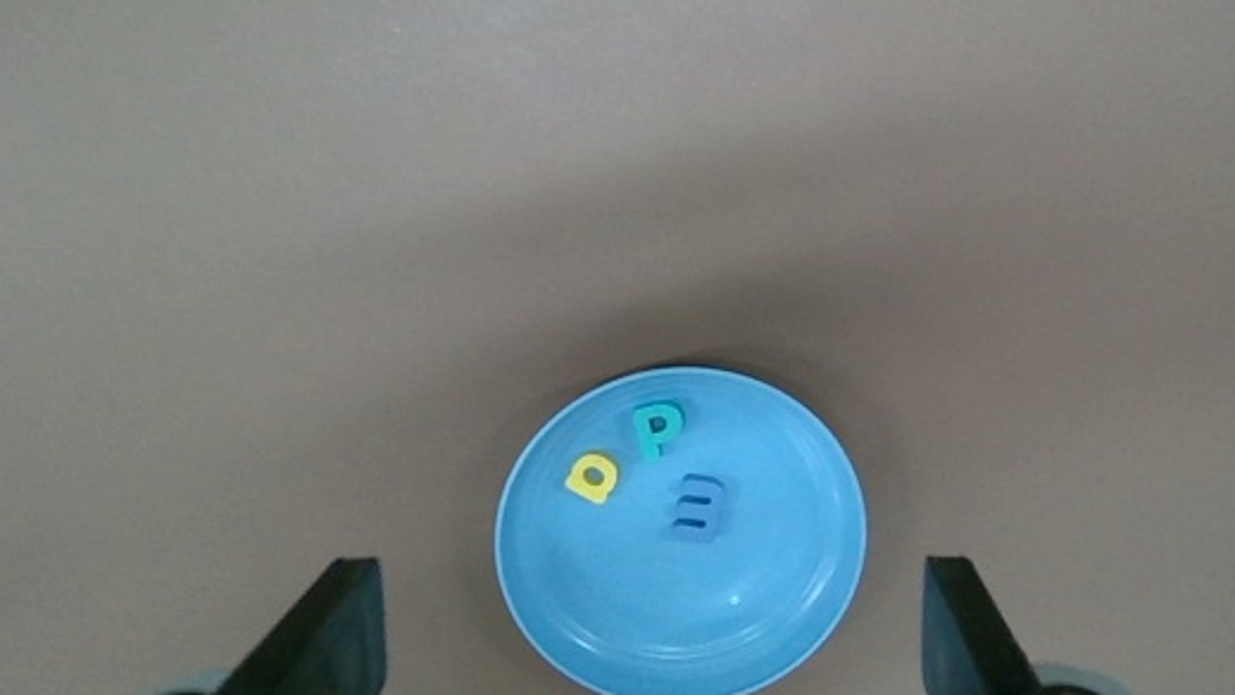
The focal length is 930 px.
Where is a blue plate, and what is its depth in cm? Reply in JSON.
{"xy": [684, 515], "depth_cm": 50.5}
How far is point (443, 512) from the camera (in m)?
0.50
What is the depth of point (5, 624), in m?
0.49
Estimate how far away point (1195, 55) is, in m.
0.49
